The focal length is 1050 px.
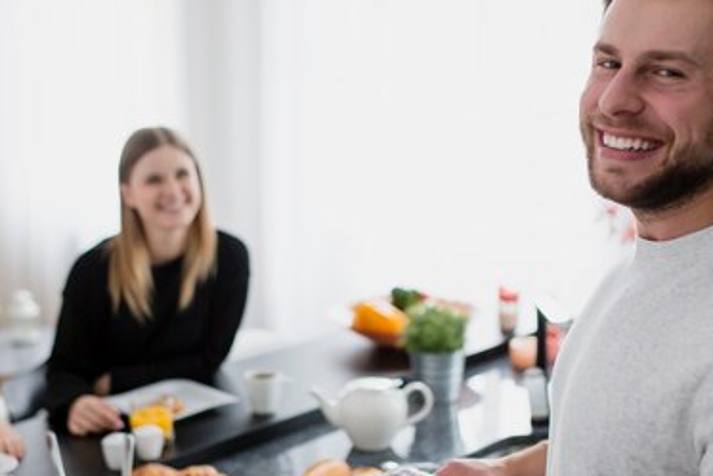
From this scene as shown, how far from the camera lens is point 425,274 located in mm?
4034

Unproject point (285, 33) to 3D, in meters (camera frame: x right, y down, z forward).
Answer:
(-0.29, -0.84, 4.34)

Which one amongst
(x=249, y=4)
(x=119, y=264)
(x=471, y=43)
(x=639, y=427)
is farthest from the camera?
(x=249, y=4)

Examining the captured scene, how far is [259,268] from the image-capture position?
464 cm

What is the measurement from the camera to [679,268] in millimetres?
1127

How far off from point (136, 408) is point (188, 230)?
24.8 inches

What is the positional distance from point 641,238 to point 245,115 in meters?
3.50

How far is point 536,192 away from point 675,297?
2.54 m

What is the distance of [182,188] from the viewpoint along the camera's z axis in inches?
105

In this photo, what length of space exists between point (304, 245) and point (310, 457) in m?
2.38

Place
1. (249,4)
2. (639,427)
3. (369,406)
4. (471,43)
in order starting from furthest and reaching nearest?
(249,4)
(471,43)
(369,406)
(639,427)

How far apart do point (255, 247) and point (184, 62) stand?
36.4 inches

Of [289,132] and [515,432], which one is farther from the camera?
[289,132]

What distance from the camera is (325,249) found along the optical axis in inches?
172

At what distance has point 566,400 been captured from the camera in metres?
1.20

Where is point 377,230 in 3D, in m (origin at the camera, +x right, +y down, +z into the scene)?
(0.08, -0.03, 4.20)

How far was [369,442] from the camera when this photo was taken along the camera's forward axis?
207 cm

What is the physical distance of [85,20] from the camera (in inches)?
201

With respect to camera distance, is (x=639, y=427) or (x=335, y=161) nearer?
(x=639, y=427)

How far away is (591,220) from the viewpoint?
3479mm

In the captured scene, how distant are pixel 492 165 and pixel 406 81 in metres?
0.50

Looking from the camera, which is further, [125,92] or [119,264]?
[125,92]

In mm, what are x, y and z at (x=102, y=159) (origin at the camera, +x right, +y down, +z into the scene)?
(-1261, -389, 5206)
